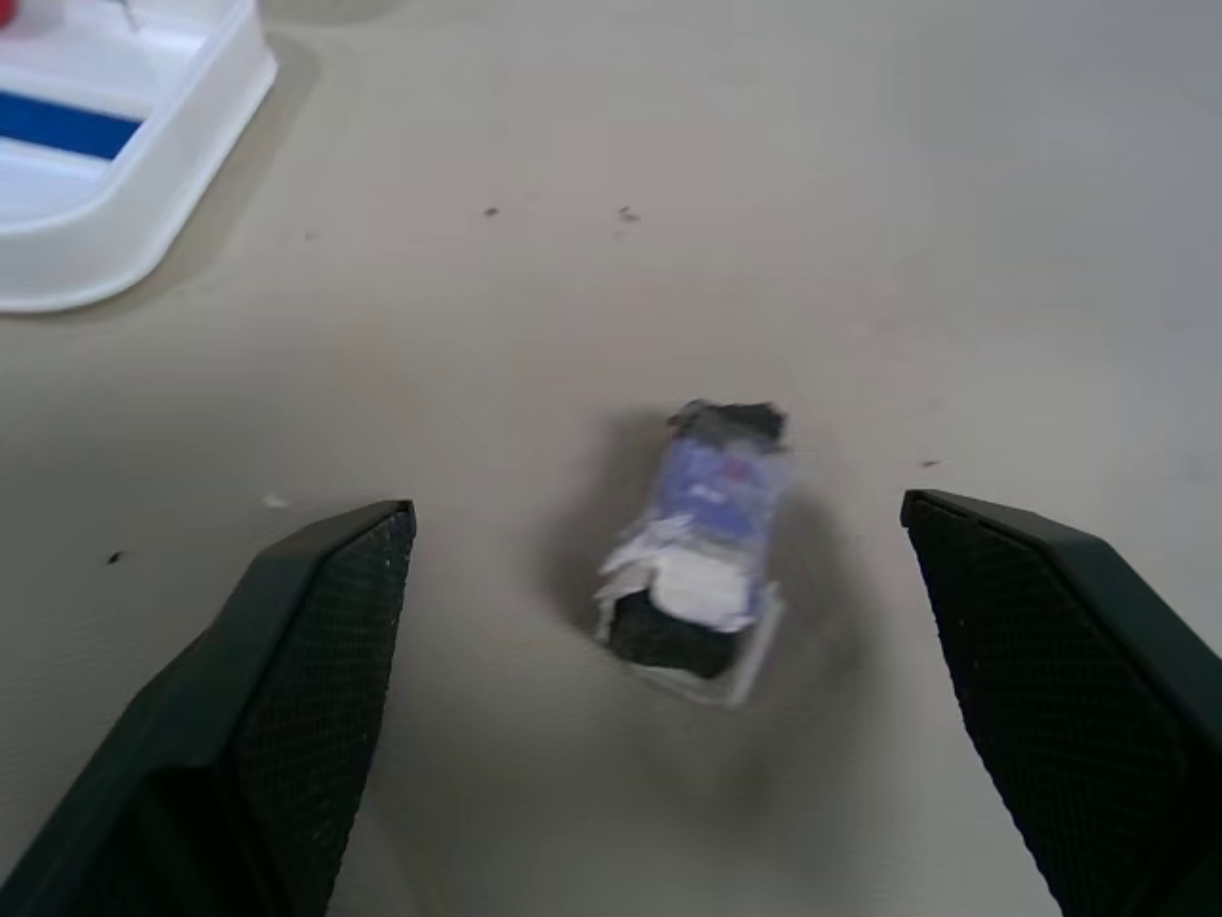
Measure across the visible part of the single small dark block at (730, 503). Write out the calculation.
Real span: about 4.1 cm
Edges: (653, 680), (773, 406)
Apparent span = sqrt((773 - 653)^2 + (680 - 406)^2) = 299 px
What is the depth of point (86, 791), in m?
0.05
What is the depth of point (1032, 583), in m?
0.07
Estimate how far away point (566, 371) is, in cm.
12.9
